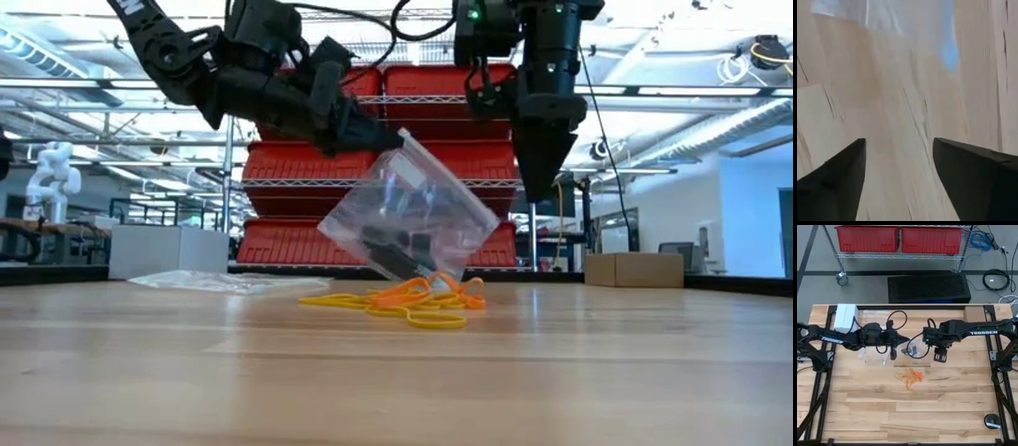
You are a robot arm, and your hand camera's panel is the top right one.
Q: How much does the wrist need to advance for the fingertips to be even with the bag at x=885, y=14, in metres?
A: Approx. 0.111 metres
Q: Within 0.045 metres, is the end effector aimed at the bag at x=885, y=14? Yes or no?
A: No
